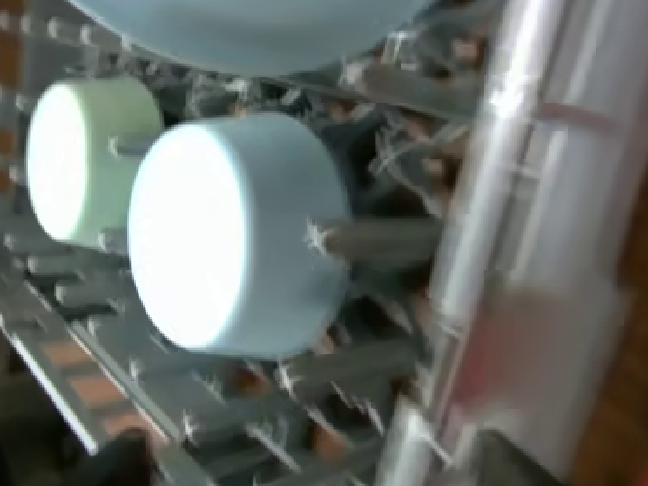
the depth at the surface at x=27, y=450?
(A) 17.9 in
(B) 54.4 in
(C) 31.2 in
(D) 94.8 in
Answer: (D)
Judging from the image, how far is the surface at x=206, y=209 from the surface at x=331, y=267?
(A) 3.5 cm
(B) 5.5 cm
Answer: (B)
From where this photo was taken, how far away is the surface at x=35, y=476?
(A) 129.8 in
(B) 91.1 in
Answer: (B)
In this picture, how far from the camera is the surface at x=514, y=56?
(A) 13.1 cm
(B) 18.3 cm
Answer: (A)
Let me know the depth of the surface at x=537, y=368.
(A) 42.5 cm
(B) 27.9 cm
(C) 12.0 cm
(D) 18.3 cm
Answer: (D)
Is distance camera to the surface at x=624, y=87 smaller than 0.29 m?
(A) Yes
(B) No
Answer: (A)
